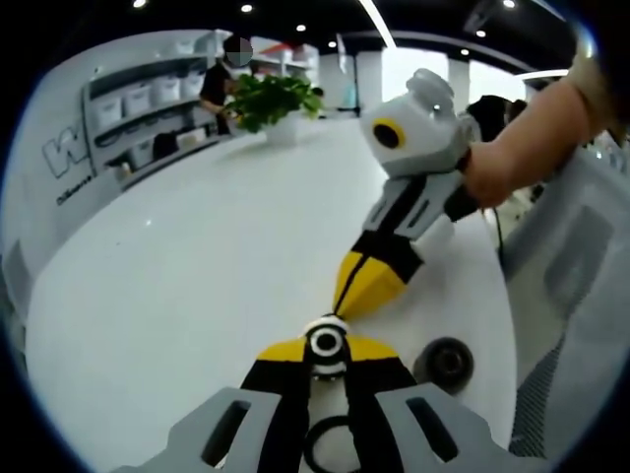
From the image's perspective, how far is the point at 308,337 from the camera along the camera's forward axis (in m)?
0.120

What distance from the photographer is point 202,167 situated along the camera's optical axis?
61.6cm

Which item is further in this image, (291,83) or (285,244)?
(291,83)

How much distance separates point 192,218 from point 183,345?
0.242m

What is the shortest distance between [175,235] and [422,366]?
348 millimetres

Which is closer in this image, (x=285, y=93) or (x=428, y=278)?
(x=428, y=278)

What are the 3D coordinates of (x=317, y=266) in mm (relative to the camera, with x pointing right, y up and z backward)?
(-5, -23, -204)

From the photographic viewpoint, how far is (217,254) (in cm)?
22.7

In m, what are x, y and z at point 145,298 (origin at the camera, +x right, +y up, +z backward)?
(-0.204, -0.064, -0.172)

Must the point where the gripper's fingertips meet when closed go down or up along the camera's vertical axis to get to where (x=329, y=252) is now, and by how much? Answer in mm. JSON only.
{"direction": "up", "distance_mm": 48}

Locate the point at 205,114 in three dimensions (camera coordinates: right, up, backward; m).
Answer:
(-1.551, 1.700, -2.086)

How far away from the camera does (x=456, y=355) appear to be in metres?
0.099

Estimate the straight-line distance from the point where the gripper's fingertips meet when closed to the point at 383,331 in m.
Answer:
0.052

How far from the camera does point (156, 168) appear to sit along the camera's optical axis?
160.5 cm

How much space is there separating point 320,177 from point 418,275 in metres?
0.280

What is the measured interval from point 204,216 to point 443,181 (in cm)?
33.6

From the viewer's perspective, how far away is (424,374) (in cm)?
9.8

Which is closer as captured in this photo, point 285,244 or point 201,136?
point 285,244

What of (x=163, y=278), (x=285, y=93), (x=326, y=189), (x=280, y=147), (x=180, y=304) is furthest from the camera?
(x=280, y=147)

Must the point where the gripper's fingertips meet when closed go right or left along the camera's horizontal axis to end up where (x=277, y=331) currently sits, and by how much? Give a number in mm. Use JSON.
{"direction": "left", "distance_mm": 38}

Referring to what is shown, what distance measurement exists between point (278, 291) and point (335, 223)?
0.393ft

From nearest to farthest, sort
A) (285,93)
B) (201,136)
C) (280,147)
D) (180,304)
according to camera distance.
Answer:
(180,304)
(285,93)
(280,147)
(201,136)

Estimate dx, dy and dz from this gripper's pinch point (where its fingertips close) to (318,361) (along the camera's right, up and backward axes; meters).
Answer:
(-0.006, -0.010, 0.007)

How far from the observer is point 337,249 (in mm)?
222

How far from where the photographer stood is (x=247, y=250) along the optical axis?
22.9 cm

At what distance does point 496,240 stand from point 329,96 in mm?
5210

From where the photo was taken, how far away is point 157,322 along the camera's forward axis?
0.149 meters
